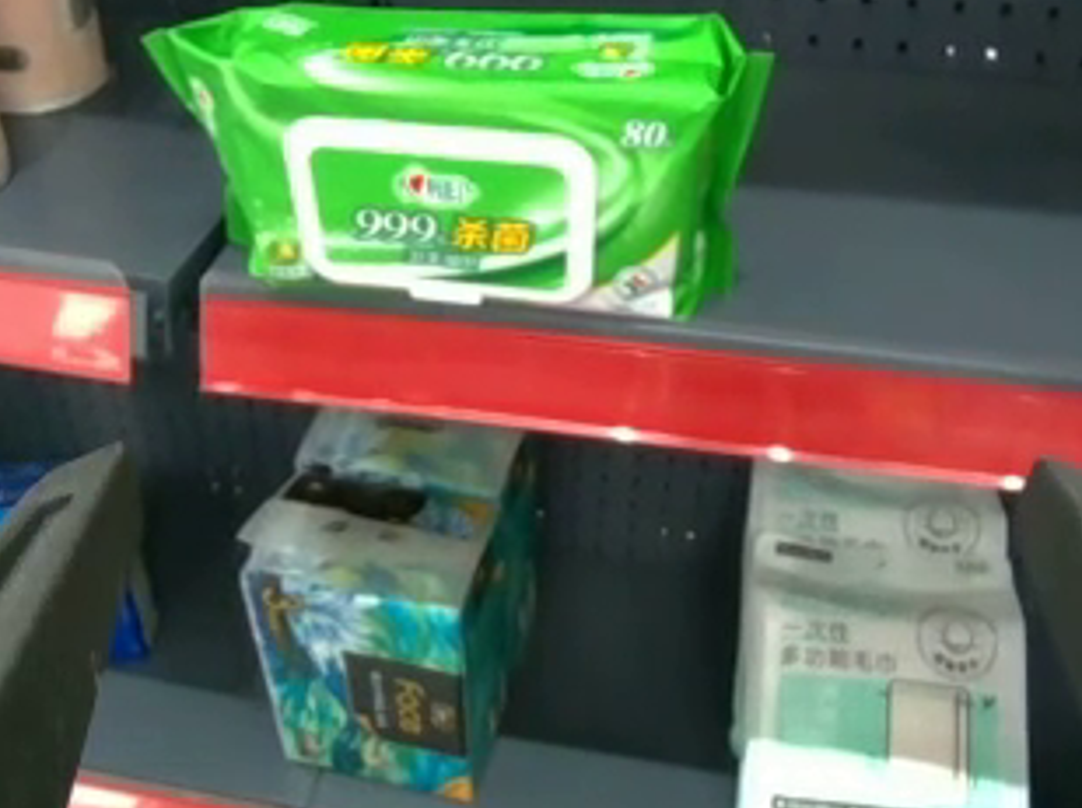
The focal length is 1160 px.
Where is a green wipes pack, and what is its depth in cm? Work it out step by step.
Pixel: (456, 162)
Endpoints: (214, 146), (739, 168)
Span in pixels = √((739 − 214)² + (168 − 146)²) = 525 px
Actual span ≈ 19.5 cm
Distance from the camera = focal length × actual span / span in pixels = 1160 × 19.5 / 525 = 43.1 cm
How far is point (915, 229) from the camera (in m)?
0.511
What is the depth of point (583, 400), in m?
0.454
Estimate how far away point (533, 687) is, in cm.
80.8
